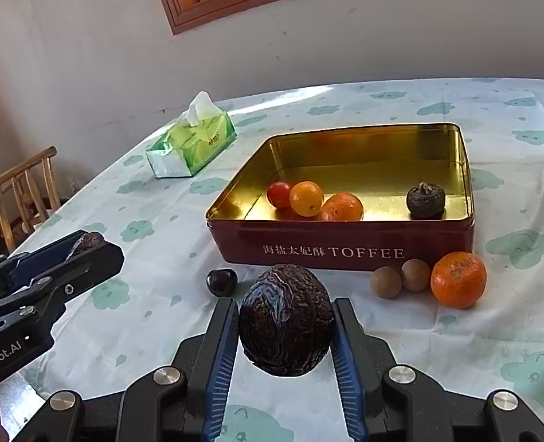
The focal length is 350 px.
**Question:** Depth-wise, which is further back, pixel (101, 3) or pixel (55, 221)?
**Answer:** Pixel (101, 3).

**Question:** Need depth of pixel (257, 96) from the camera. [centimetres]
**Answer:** 80.0 centimetres.

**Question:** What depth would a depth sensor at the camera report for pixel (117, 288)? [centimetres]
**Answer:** 36.2 centimetres.

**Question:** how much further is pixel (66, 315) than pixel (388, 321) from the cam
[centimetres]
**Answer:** 11.2 centimetres.

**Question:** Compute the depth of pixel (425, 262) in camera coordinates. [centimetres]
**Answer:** 24.5 centimetres.

